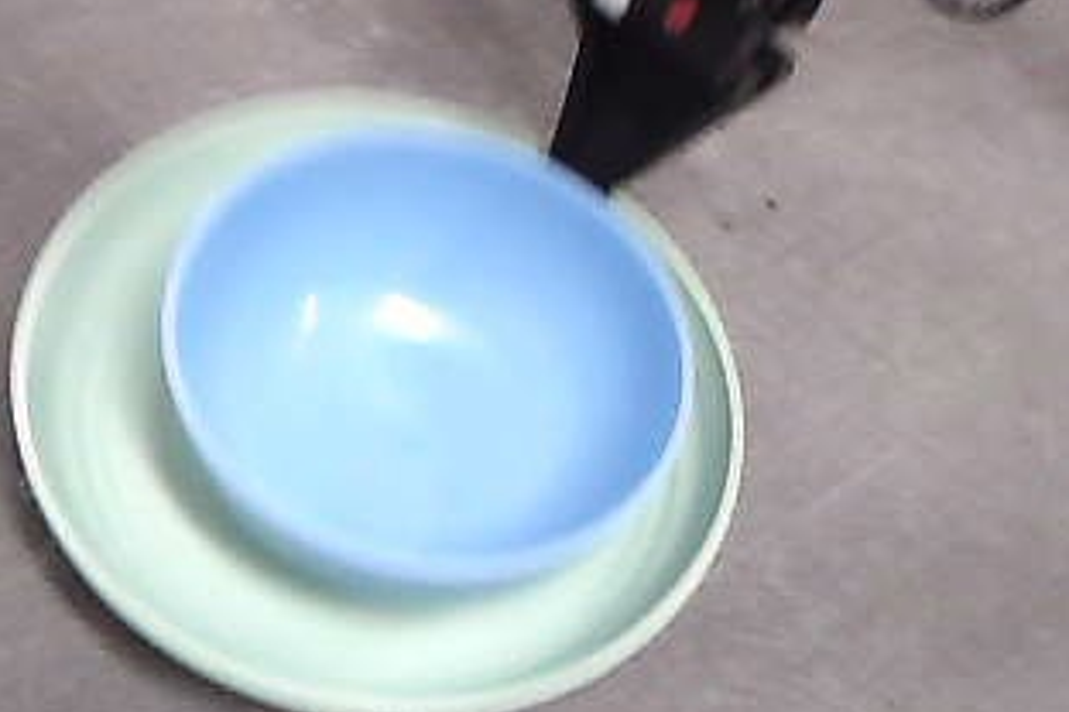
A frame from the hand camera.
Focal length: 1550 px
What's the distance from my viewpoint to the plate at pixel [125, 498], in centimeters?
43.9 centimeters
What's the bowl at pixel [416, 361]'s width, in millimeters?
147 millimeters
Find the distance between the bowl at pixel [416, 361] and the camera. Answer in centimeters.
47.8 centimeters
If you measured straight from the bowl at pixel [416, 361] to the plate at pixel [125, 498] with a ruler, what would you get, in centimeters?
9.8 centimeters
